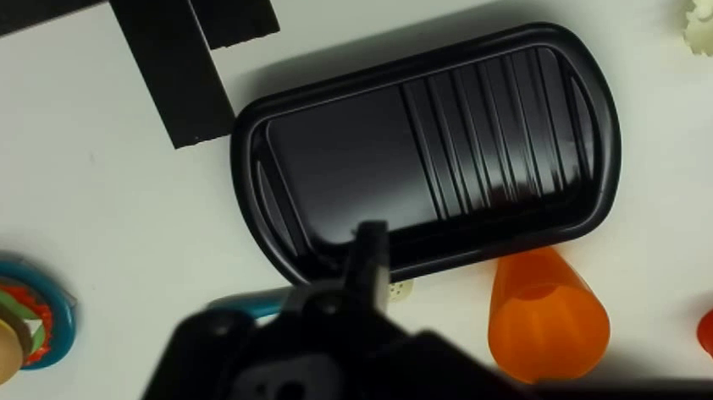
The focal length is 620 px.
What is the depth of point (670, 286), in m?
0.479
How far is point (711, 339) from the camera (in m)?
0.472
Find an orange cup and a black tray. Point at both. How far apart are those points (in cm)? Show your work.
Orange cup: at (549, 333), depth: about 44.2 cm
Black tray: at (454, 143), depth: about 43.1 cm
Gap in the image plane: about 15.1 cm
Depth gap = 44.2 - 43.1 = 1.1 cm
Straight-line distance = sqrt(gap in the image plane^2 + depth gap^2) = sqrt(15.1^2 + 1.1^2) = 15.1 cm
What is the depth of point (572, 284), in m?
0.387
